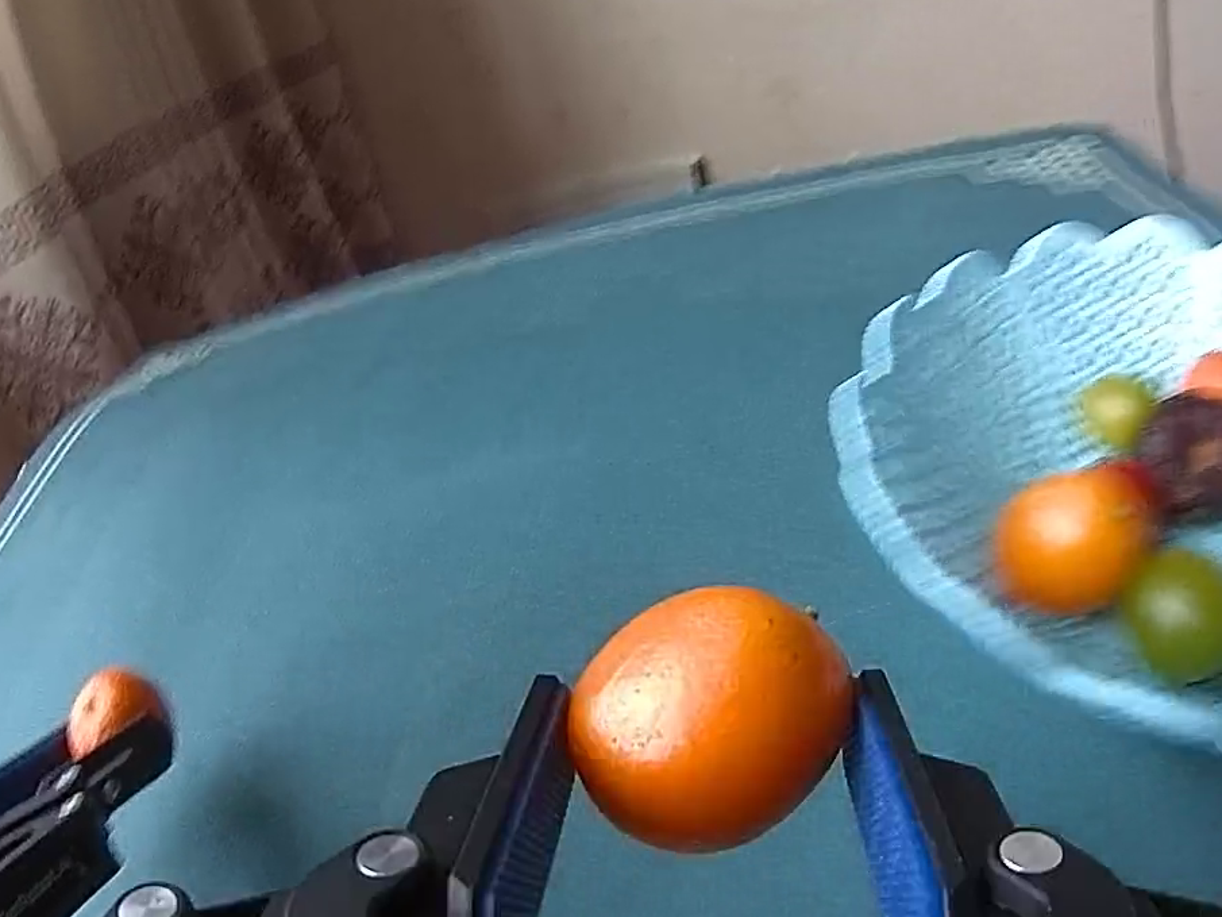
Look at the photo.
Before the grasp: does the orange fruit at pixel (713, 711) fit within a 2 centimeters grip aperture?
nope
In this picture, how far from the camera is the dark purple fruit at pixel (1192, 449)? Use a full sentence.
Relative to the camera, the dark purple fruit at pixel (1192, 449) sits at a depth of 21.3 centimeters.
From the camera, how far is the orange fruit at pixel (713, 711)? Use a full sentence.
Looking through the camera, the orange fruit at pixel (713, 711) is about 10.1 centimeters away.
